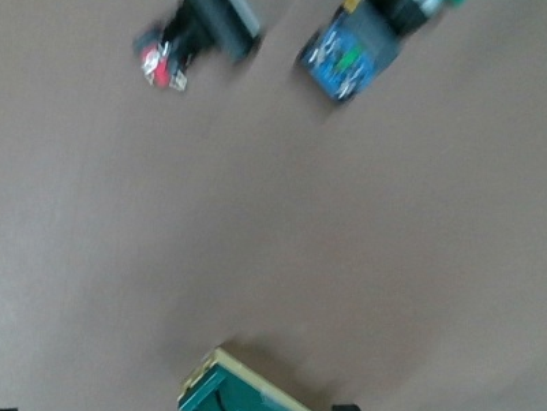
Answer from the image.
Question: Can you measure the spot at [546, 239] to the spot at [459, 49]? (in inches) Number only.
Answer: 5.2

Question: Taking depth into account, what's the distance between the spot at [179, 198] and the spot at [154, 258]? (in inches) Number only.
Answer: 1.7

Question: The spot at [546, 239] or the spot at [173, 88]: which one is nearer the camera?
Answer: spot at [173, 88]

